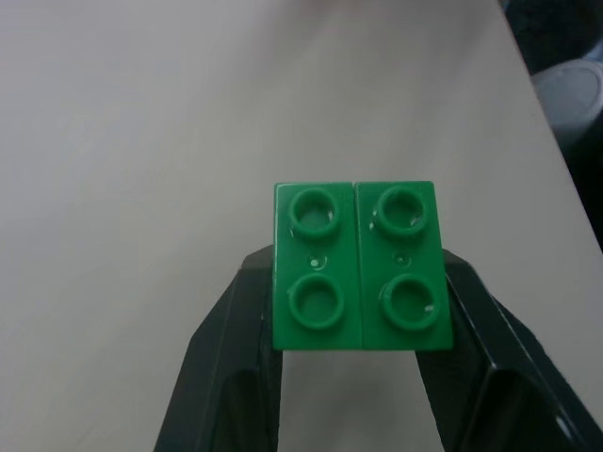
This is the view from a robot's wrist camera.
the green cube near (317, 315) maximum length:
3cm
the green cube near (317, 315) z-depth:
7cm
